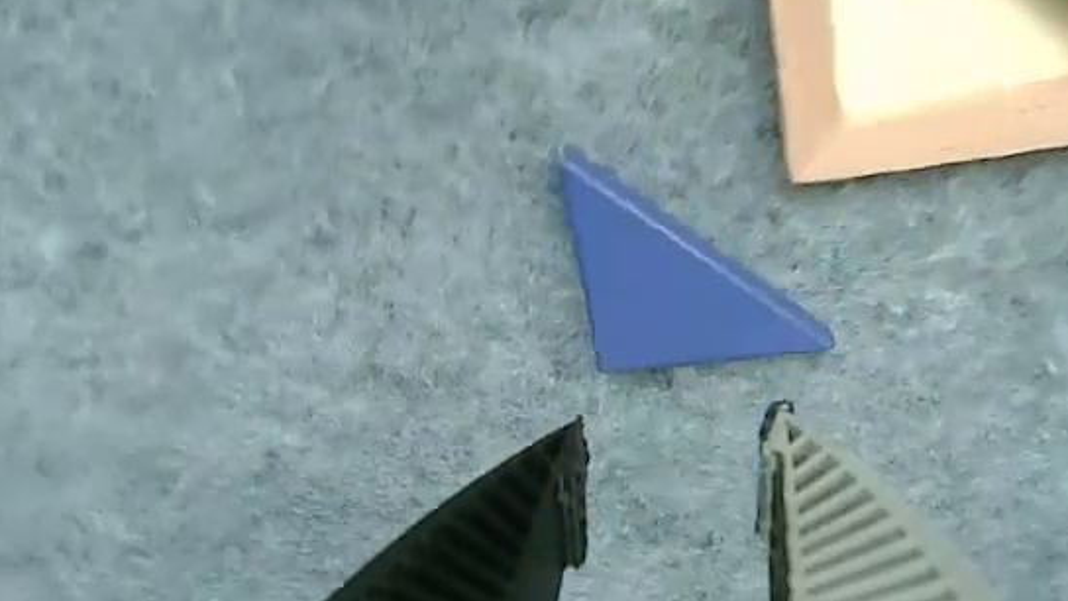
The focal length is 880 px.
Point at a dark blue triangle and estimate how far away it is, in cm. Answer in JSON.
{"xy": [666, 281], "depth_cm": 16.9}
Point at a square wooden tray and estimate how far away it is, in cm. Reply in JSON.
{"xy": [941, 134], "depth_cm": 15.3}
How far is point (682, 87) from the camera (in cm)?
16.1
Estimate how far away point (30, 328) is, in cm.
19.3
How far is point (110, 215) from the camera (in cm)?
17.8
